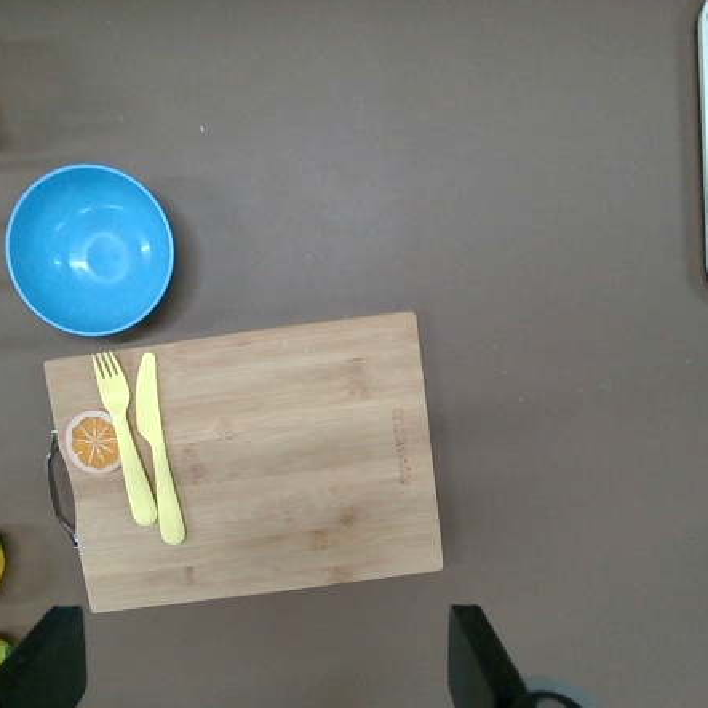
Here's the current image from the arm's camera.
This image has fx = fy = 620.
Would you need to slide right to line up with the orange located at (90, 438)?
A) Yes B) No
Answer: B)
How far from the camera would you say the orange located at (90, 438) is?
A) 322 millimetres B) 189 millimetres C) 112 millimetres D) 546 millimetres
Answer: D)
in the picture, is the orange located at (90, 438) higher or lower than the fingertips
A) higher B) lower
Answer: A)
